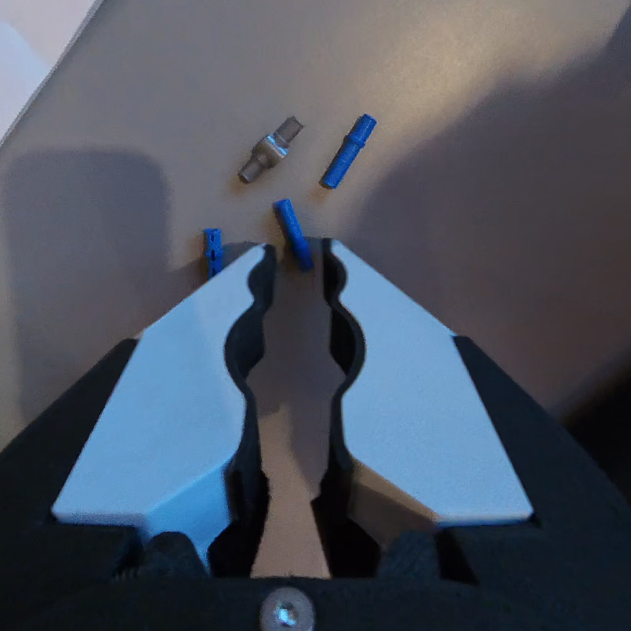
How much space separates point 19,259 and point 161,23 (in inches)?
3.39

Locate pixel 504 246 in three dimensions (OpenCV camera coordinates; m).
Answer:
(0.064, -0.025, 0.161)

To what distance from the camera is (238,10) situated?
0.13 metres

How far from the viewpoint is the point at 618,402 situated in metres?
0.18

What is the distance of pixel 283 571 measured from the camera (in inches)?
8.05

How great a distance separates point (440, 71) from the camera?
13.9cm

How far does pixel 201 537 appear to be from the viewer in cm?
7.3

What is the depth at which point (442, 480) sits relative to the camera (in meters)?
0.07

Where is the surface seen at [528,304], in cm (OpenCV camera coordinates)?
(7.6, -0.5, 17.0)

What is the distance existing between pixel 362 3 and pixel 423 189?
0.188 ft

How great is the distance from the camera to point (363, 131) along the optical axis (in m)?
0.14

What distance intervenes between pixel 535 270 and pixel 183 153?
12.4cm

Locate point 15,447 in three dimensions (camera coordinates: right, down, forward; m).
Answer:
(-0.047, 0.020, 0.074)

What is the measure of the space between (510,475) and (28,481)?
7.0 centimetres

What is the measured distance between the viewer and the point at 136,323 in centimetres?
16.0

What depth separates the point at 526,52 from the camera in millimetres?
140
